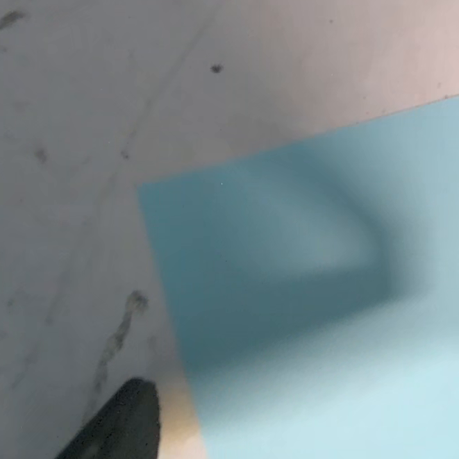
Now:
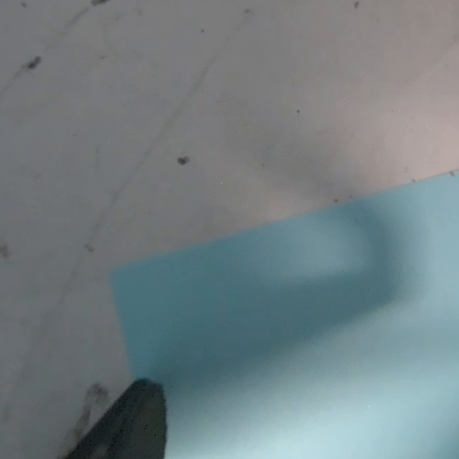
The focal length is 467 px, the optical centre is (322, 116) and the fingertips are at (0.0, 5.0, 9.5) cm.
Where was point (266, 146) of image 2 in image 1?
[300, 56]
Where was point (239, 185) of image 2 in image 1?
[273, 95]
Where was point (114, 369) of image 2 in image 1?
[151, 280]
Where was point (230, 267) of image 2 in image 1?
[264, 180]
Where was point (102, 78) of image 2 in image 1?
out of view
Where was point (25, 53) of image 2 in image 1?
out of view
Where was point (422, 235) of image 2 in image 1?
[452, 152]
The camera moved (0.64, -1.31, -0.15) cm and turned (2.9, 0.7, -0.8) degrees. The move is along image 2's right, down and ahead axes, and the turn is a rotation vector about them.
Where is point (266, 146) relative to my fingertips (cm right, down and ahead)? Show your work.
In image 1: (300, 56)
Lens distortion: small, but non-square pixels can throw off triangulation
Estimated depth ≈ 10.2 cm
Right of the camera = (x - centre x) * depth / focal length = (266 - 322) * 10.2 / 467 = -1.2 cm
Down from the camera = (y - centre y) * depth / focal length = (146 - 116) * 10.2 / 467 = 0.7 cm
From the fingertips = (right, down, depth) - fingertips = (-1.2, 0.7, 10.2) - (0.0, 5.0, 9.5) = (-1.2, -4.3, 0.7) cm
Is that point where the fingertips would close? no
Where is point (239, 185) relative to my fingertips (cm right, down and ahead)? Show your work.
In image 1: (273, 95)
Lens distortion: small, but non-square pixels can throw off triangulation
Estimated depth ≈ 10.0 cm
Right of the camera = (x - centre x) * depth / focal length = (239 - 322) * 10.0 / 467 = -1.8 cm
Down from the camera = (y - centre y) * depth / focal length = (185 - 116) * 10.0 / 467 = 1.5 cm
From the fingertips = (right, down, depth) - fingertips = (-1.8, 1.5, 10.0) - (0.0, 5.0, 9.5) = (-1.8, -3.5, 0.5) cm
Is that point where the fingertips would close? no
